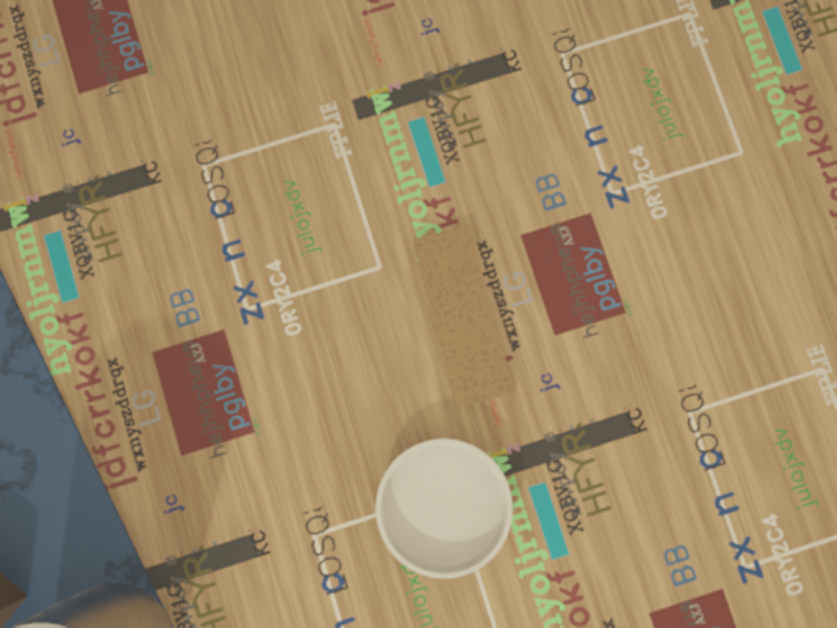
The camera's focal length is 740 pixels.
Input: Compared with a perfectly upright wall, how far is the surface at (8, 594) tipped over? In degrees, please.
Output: 0
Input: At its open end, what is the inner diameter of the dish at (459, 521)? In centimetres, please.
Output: 5.8
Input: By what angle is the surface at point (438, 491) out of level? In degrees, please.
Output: 0
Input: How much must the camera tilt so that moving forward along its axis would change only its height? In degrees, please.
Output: 6
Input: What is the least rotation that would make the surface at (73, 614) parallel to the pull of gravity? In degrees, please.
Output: 1
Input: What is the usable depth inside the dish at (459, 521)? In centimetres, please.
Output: 0.8
